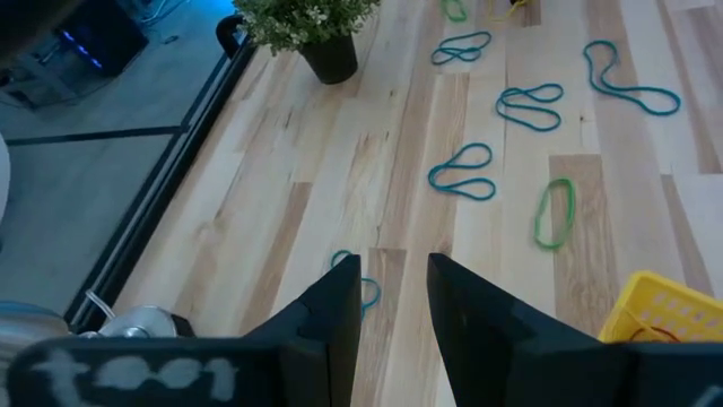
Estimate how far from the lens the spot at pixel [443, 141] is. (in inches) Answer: Somewhere near 16.8 inches.
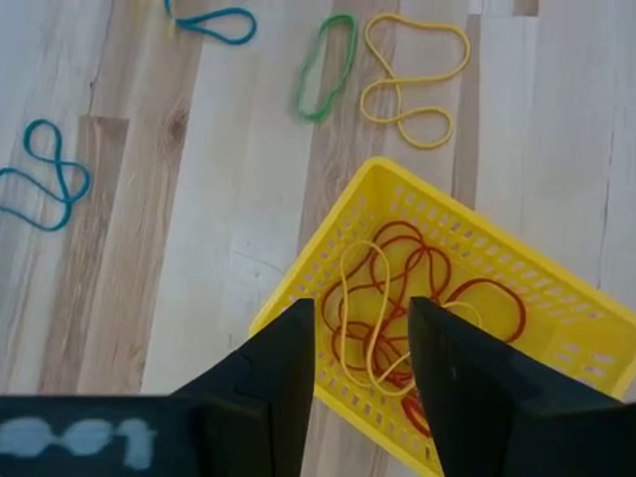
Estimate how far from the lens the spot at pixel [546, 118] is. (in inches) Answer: Somewhere near 10.3 inches.
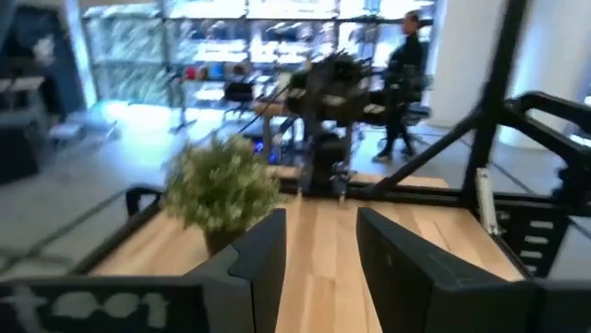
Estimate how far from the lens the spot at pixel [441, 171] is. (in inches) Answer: Somewhere near 110.4 inches.
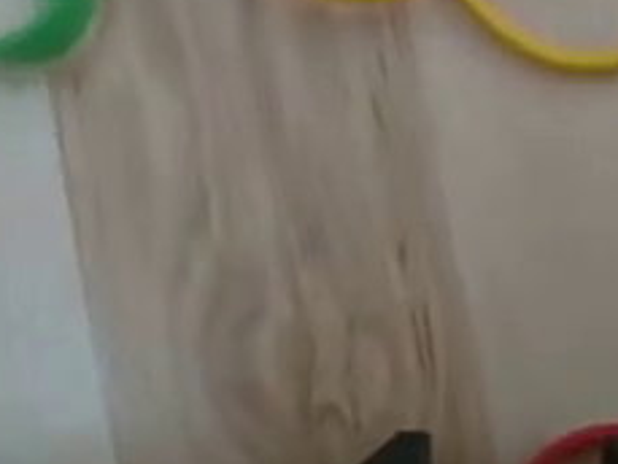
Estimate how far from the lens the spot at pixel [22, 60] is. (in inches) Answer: Somewhere near 4.1 inches.
